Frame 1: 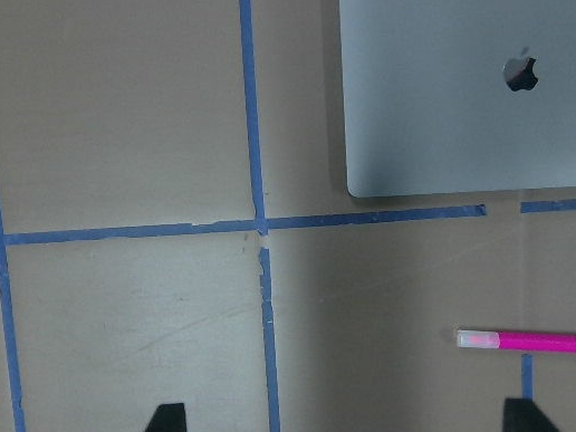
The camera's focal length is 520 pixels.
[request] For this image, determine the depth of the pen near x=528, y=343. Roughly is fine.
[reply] Around 0.47 m
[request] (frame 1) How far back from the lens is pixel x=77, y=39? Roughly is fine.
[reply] Around 0.46 m
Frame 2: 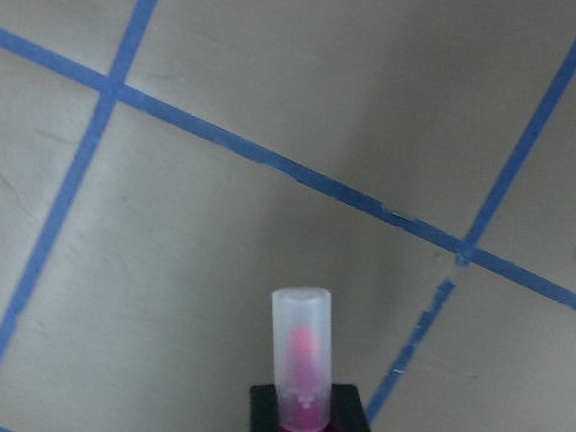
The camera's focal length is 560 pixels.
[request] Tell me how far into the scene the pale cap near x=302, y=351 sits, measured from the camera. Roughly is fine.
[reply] Around 0.15 m
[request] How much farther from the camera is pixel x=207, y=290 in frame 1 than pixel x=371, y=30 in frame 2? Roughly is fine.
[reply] 0.15 m
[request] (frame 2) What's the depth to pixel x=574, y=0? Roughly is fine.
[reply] Around 0.33 m
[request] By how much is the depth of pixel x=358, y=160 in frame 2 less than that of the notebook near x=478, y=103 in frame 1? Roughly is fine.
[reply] 0.10 m
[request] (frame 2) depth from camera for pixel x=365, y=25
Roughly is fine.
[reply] Around 0.33 m
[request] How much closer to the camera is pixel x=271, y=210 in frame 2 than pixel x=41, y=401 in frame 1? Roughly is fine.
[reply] 0.14 m
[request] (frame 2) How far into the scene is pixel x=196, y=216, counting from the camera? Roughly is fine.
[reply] Around 0.34 m
